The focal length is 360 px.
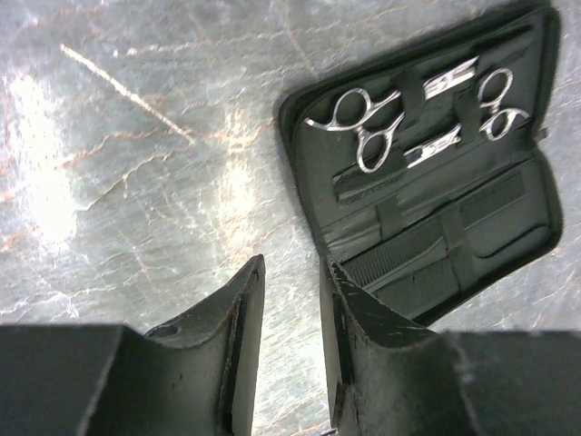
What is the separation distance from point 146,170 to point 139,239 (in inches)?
1.57

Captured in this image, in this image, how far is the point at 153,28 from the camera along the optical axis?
16.3cm

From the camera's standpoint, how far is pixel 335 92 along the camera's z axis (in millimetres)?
204

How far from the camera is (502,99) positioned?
26.3 cm

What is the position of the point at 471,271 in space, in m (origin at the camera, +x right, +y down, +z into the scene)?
(0.148, 0.044, 0.299)

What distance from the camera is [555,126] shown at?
315 mm

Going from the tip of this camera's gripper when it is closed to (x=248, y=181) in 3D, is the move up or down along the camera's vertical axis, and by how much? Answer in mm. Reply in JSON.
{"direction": "up", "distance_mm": 41}

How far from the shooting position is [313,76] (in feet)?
0.668

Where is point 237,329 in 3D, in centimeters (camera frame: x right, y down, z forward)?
(-1.4, 2.6, 8.4)

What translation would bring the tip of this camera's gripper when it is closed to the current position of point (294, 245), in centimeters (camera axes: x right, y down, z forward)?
(0.1, -0.1, 9.5)

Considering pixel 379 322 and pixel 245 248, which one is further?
pixel 245 248

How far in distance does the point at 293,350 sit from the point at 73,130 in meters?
0.214

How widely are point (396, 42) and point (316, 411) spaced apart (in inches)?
12.21

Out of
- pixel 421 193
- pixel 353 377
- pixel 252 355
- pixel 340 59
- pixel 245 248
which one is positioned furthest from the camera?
pixel 421 193

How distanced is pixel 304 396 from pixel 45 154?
269 mm

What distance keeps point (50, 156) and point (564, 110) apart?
0.389 m

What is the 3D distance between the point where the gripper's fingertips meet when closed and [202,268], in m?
0.092

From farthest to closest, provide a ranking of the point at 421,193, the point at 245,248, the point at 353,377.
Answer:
the point at 421,193 > the point at 245,248 > the point at 353,377

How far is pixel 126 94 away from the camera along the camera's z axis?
0.552 feet

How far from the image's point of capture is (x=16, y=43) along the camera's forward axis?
145mm

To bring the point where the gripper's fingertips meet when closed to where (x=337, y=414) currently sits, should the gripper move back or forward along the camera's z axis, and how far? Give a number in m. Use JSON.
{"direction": "back", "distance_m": 0.057}

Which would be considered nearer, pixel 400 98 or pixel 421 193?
pixel 400 98

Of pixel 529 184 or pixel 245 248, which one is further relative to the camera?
pixel 529 184

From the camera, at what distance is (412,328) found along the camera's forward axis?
7.7 cm

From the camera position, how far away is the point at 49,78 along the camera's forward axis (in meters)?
0.154

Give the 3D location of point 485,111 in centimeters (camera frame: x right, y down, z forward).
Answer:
(13.8, -7.9, 25.7)

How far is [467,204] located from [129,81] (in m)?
0.253
